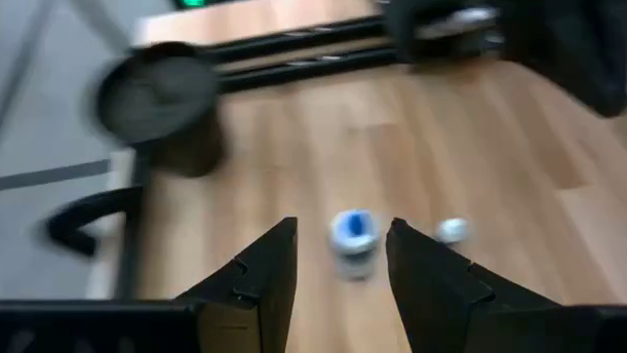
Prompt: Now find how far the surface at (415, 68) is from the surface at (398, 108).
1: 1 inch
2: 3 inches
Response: 2

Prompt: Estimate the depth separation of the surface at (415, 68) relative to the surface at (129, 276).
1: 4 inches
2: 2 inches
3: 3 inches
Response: 1

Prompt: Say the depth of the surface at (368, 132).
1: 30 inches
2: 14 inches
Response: 2

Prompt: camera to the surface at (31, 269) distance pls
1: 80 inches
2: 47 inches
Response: 2

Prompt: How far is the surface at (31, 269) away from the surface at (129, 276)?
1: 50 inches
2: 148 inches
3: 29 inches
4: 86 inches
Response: 1

